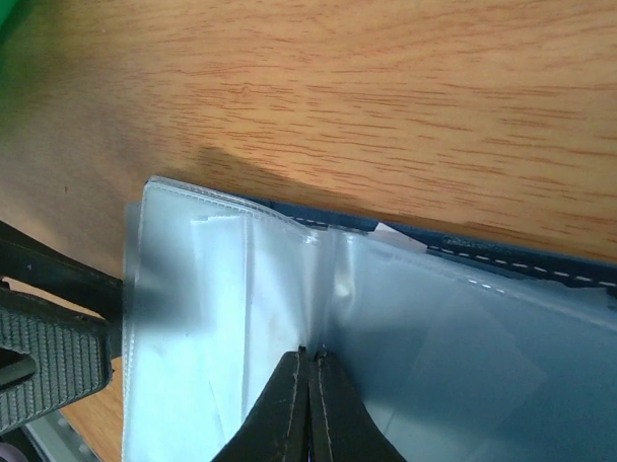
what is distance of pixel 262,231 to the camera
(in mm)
About 95 millimetres from the camera.
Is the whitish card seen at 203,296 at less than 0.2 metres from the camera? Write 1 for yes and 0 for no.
1
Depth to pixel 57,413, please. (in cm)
Depth: 26.2 centimetres.
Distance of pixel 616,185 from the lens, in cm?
Its depth is about 6.1 centimetres.
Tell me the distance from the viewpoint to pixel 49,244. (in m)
About 0.199 metres.
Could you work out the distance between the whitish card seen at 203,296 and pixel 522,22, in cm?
About 9.5 centimetres.
